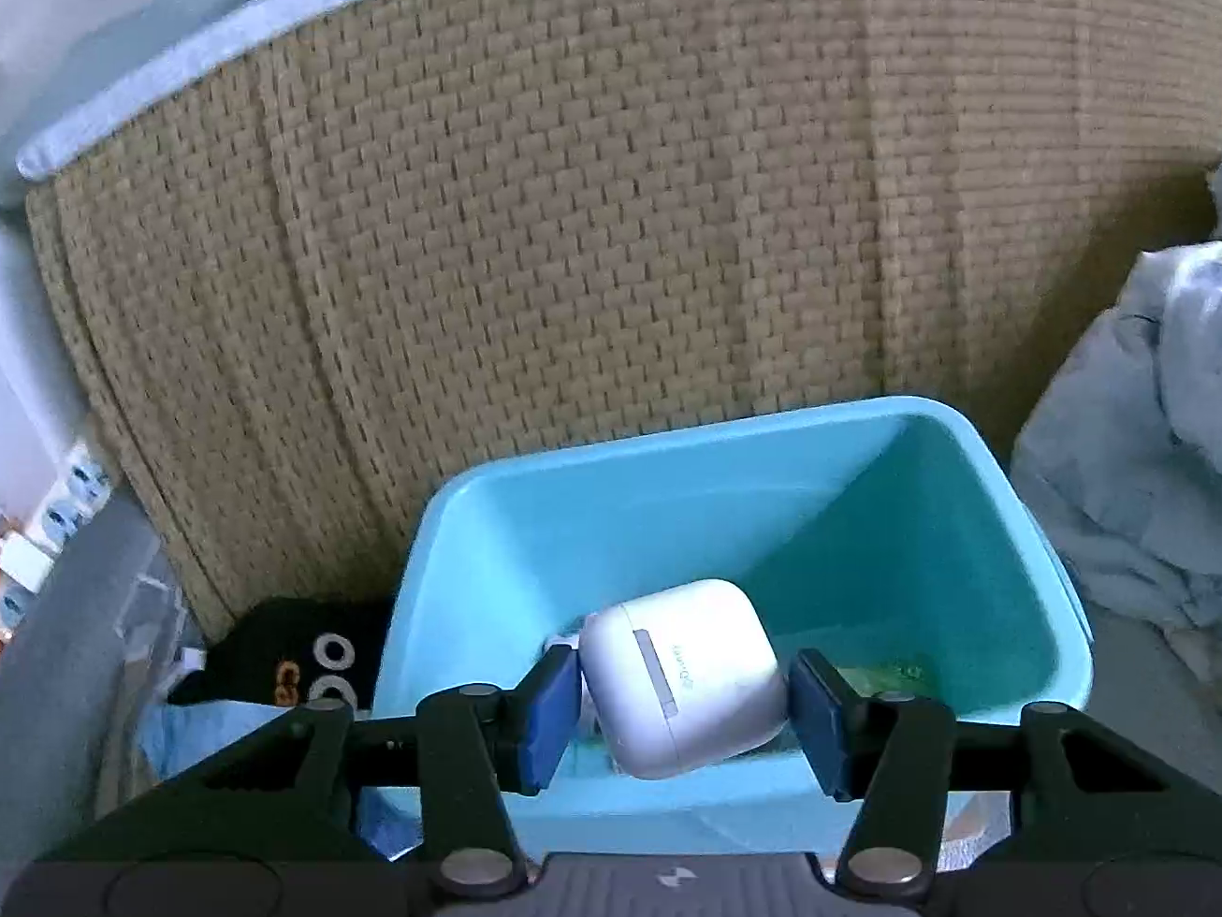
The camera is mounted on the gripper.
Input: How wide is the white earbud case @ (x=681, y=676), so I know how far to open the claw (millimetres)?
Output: I'd say 38 mm.
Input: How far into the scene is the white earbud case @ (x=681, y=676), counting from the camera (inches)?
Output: Roughly 5.3 in.
